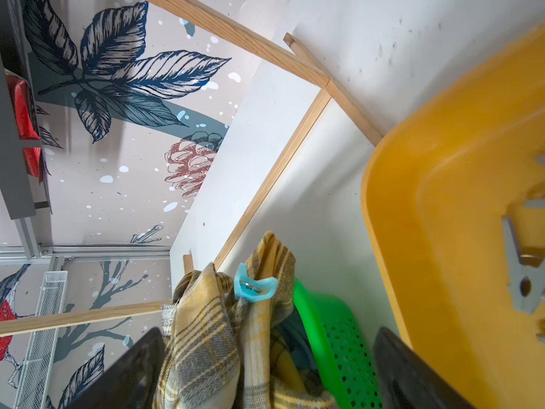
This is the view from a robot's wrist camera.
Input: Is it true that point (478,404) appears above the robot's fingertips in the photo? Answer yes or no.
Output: no
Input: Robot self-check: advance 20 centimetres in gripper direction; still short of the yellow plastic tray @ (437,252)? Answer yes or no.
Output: no
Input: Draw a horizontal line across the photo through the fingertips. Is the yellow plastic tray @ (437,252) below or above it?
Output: above
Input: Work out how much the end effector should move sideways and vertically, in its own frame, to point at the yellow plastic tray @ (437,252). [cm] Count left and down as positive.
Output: -13.6, 2.8
